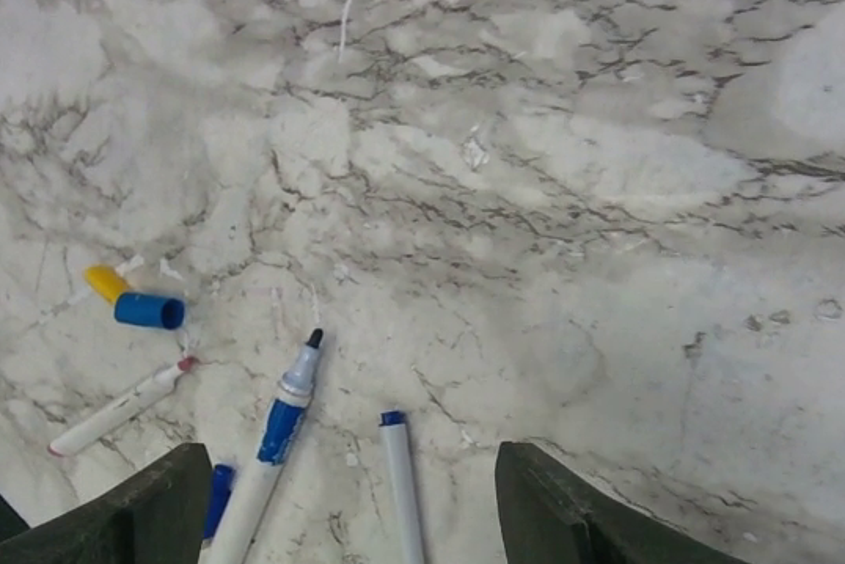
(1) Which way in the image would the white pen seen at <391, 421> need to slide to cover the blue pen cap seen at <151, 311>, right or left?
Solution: left
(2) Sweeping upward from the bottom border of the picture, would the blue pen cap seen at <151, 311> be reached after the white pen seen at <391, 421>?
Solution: yes
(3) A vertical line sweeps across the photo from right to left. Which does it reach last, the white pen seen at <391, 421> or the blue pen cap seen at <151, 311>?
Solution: the blue pen cap
